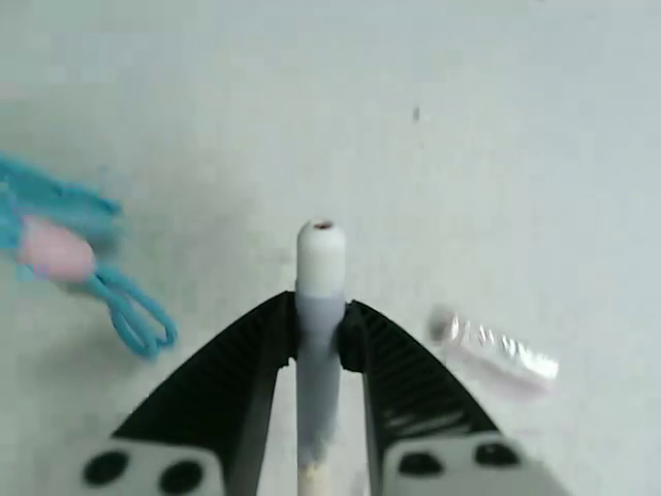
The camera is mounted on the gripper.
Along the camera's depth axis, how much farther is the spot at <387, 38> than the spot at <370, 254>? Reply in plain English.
43 mm more distance.

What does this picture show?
A slim white and grey object is between black gripper fingers above a pale surface, with a blue and pink item on the left and a small shiny item on the right.

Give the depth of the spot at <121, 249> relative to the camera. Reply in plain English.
273 mm or so.

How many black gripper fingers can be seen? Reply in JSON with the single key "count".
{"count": 2}

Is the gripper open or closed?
It is closed around an object.

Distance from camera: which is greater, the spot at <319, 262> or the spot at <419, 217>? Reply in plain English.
I think the spot at <419, 217>.

